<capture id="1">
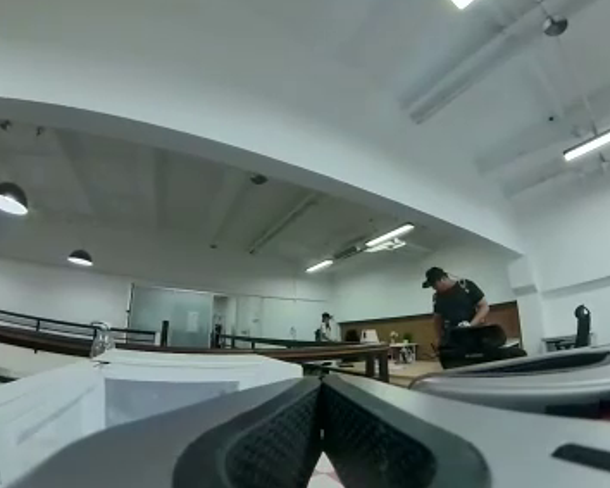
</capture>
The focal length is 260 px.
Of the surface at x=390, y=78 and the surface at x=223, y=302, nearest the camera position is the surface at x=390, y=78.
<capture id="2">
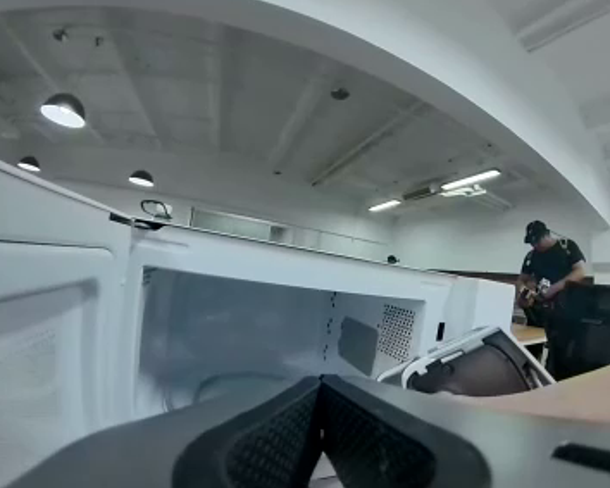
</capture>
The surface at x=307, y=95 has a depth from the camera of 2.91 m.
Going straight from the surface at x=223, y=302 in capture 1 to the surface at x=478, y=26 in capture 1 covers 6.07 m.
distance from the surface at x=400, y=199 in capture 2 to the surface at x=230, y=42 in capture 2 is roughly 3.95 m
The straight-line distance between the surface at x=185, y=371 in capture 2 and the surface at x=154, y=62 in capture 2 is 3.57 m.
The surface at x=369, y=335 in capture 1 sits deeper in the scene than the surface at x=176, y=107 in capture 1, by 1.26 m.
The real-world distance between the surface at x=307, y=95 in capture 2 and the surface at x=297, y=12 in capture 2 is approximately 2.05 m.
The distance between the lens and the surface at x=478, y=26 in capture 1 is 1.73 m.
